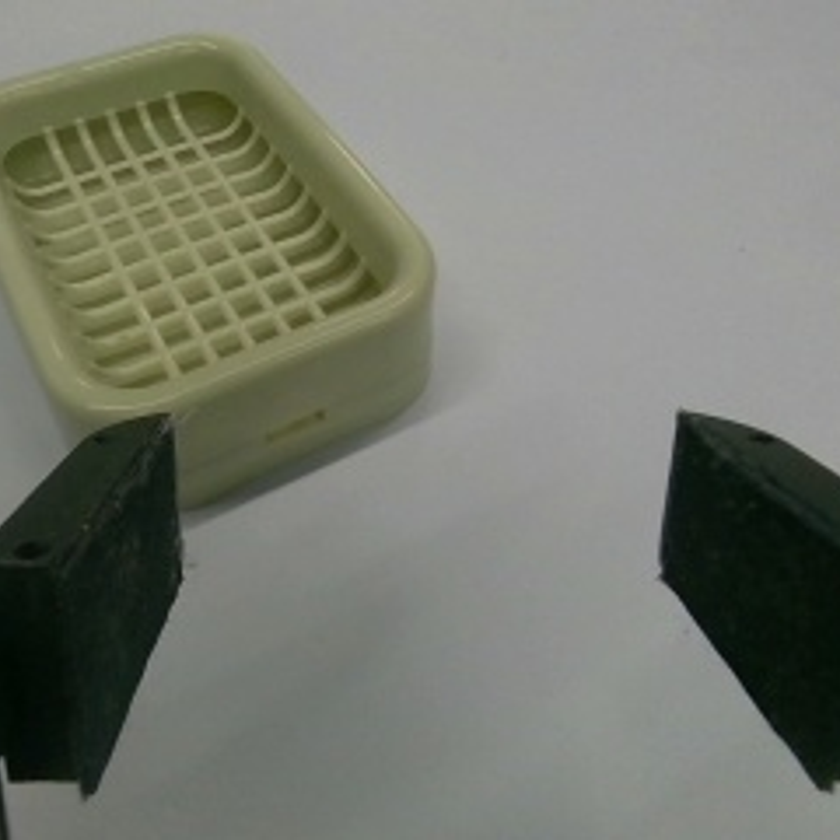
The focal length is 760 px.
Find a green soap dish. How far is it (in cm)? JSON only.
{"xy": [197, 246], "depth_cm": 18.3}
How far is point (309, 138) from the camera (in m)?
0.186
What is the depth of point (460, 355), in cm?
18.6
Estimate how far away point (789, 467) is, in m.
0.084
